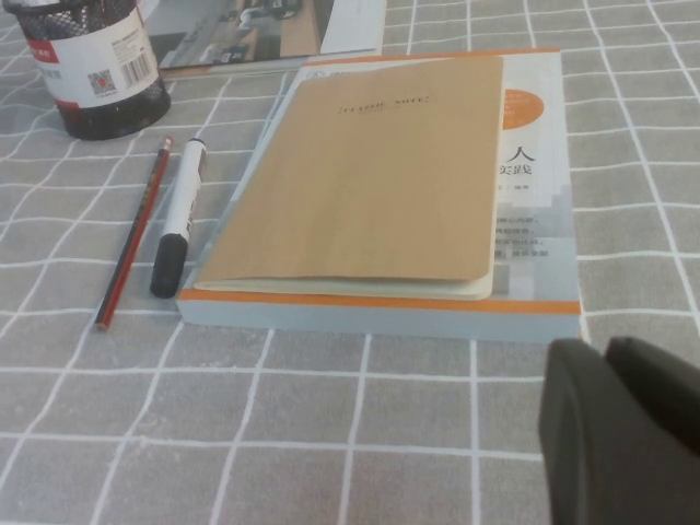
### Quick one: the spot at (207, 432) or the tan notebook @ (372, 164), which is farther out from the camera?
the tan notebook @ (372, 164)

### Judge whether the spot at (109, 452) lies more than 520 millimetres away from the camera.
no

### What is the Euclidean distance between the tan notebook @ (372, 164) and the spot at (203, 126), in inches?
roughly 6.8 inches

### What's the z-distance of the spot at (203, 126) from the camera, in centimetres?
roughly 48.6 centimetres

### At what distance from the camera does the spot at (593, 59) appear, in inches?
roughly 18.9 inches

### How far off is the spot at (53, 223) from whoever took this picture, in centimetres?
roughly 41.8 centimetres

